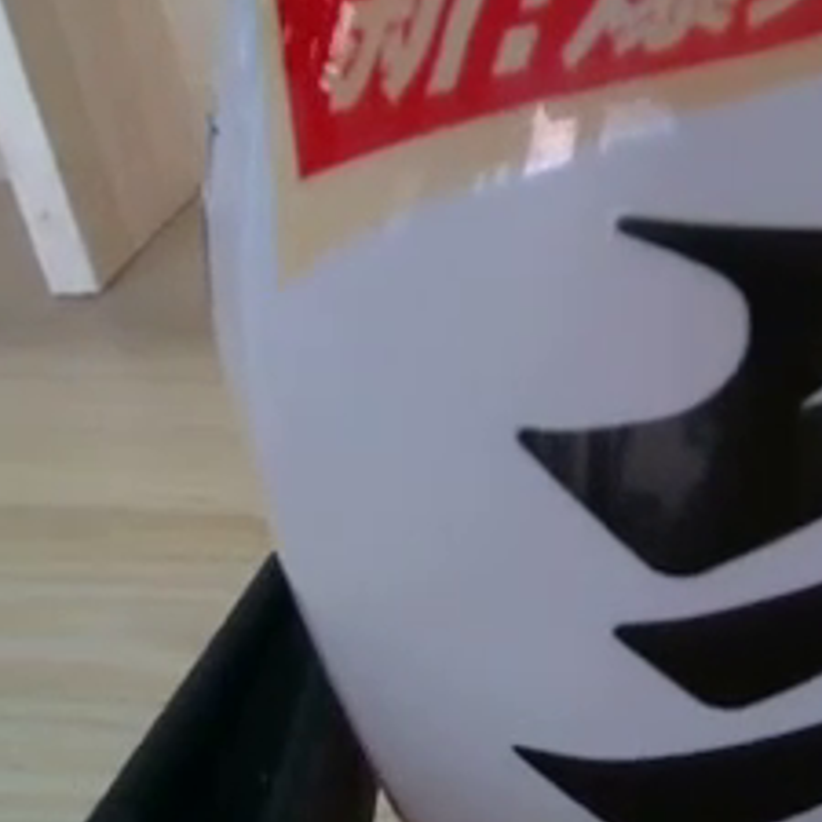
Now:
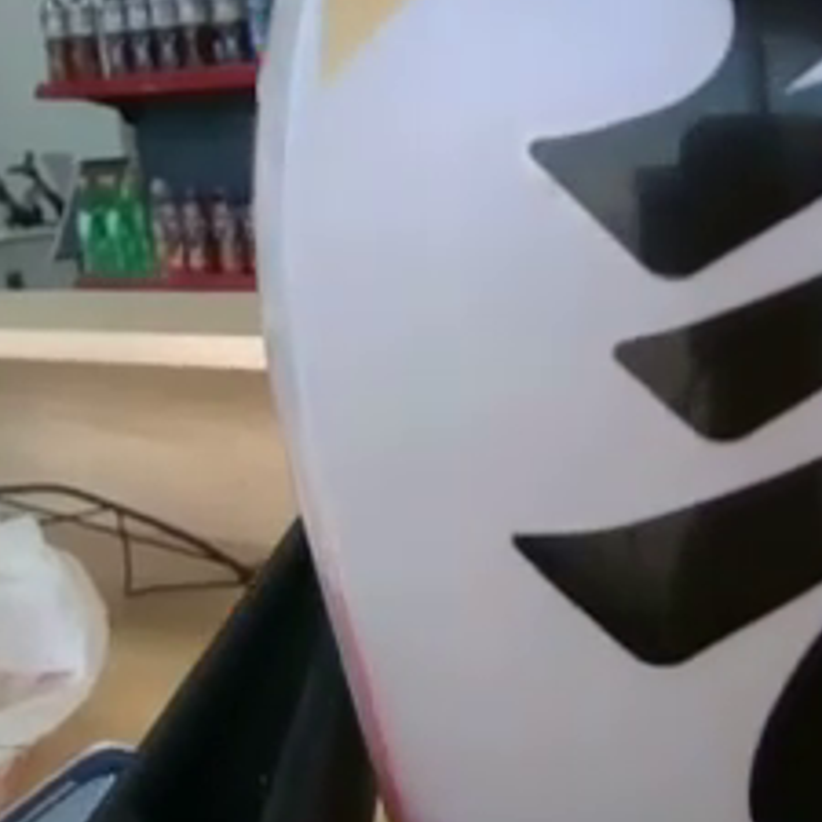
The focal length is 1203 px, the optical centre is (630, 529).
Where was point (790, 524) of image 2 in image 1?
moved
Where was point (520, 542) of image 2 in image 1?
moved
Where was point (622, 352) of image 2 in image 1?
moved
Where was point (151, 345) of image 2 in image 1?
out of view
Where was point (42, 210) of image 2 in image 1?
out of view
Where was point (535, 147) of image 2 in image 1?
moved
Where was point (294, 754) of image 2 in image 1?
on the gripper
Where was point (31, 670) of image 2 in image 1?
out of view
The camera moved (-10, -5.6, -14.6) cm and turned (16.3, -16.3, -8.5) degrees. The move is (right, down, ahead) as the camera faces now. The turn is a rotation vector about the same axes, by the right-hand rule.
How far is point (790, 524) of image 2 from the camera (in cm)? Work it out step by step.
Same point in image 1: it moved, so can't triangulate
Estimated depth: about 6.6 cm
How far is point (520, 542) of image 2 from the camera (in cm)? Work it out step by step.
Same point in image 1: it moved, so can't triangulate
Estimated depth: about 6.8 cm
